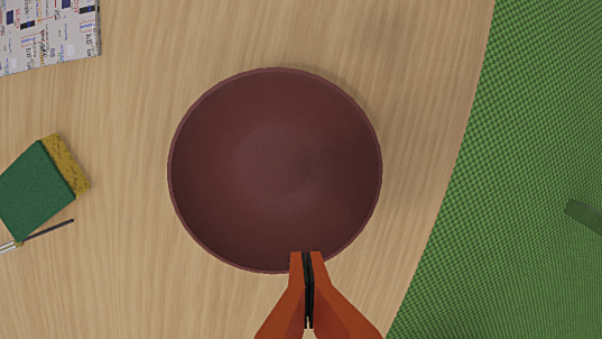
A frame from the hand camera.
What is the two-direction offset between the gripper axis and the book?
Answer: left: 0.248 meters; up: 0.145 meters
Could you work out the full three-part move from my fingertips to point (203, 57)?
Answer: left: 0.073 meters; up: 0.099 meters; forward: 0.164 meters
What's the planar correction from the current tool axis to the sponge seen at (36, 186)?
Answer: left: 0.228 meters; up: 0.001 meters
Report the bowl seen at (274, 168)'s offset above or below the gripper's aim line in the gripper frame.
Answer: up: 0.004 meters
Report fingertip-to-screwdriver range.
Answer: 0.347 meters
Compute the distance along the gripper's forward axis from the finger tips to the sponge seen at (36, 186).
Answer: 0.124 meters
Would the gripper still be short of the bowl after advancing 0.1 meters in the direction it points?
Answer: yes
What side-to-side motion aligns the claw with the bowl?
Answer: left: 0.016 meters
